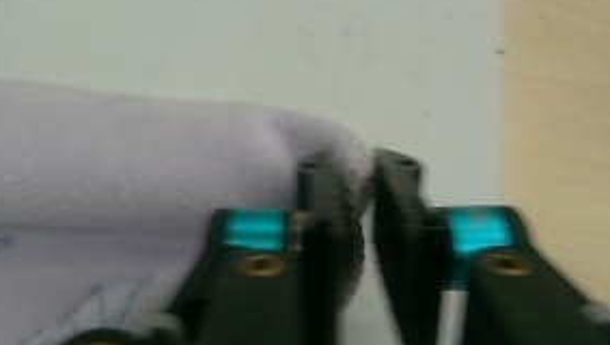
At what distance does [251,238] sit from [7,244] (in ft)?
0.200

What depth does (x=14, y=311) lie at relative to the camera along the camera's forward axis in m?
0.097

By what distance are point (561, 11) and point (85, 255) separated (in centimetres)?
24.5

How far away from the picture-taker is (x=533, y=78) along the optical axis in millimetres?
209

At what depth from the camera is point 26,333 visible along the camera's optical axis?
9.5 cm

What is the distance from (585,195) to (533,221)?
2.8 cm

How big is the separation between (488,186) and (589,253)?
4.5cm

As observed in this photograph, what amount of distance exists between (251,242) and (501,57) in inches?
6.06

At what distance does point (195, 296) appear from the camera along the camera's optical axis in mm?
62

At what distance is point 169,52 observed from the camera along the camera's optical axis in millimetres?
163

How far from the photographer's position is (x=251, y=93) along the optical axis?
0.160 metres

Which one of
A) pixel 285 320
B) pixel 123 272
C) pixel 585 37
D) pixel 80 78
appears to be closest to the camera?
pixel 285 320

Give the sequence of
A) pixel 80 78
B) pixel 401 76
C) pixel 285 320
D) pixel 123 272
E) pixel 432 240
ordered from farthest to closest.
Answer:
pixel 401 76
pixel 80 78
pixel 123 272
pixel 432 240
pixel 285 320

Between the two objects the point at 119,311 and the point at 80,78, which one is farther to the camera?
the point at 80,78

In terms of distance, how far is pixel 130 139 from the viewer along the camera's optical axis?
4.60 inches

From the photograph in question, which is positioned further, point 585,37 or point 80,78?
point 585,37

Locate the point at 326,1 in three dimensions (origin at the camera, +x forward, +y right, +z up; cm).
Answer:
(18.8, 0.9, 6.9)

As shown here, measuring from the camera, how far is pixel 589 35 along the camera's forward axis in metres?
0.231

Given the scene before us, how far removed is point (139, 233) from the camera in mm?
103

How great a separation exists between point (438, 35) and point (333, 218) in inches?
5.36

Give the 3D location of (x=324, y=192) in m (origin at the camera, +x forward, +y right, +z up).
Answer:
(0.085, 0.004, -0.004)

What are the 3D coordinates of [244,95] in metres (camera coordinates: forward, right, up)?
(0.159, -0.020, 0.026)

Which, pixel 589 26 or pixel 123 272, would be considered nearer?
pixel 123 272
